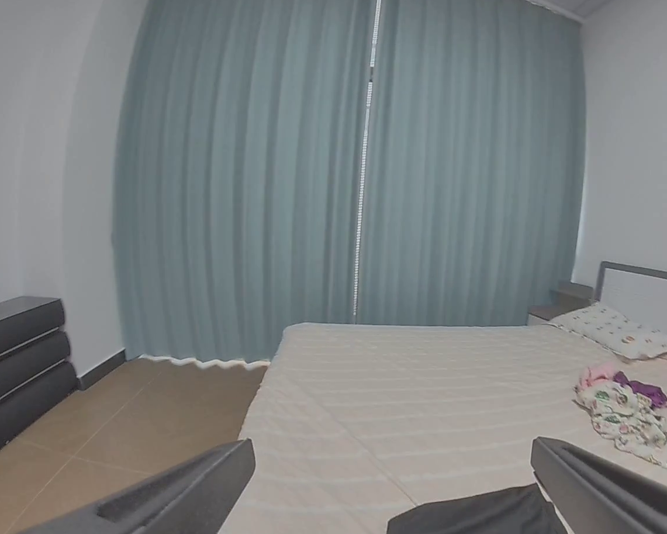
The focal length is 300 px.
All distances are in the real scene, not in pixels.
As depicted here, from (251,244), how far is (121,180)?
3.367 feet

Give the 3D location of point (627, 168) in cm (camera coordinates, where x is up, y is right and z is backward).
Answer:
(71.0, 186.7, -137.4)

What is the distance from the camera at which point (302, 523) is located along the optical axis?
1.379 feet

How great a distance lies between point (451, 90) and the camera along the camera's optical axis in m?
1.765

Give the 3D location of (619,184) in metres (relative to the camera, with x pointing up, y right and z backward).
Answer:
(0.613, 1.859, -1.449)

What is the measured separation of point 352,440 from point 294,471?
0.165m

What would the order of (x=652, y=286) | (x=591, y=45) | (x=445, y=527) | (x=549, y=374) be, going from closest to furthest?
(x=445, y=527)
(x=549, y=374)
(x=652, y=286)
(x=591, y=45)

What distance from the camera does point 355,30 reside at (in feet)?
5.641

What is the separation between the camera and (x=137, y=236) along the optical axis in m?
1.898

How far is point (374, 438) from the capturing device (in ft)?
2.171

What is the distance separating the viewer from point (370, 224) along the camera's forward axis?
1.882 meters

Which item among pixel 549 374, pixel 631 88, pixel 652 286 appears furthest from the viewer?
pixel 631 88

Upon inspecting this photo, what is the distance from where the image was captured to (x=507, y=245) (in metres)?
1.894

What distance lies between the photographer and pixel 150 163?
1849 mm

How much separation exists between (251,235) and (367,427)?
1460mm

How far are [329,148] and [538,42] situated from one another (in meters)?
1.812

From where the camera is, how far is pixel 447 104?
5.824ft

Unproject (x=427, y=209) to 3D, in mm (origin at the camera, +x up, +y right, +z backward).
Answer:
(378, 589, -1868)

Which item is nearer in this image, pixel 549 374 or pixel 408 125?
pixel 549 374

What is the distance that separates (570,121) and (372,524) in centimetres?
266.6

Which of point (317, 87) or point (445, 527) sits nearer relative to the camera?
point (445, 527)

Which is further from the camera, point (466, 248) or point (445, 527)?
point (466, 248)

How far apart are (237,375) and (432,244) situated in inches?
59.89
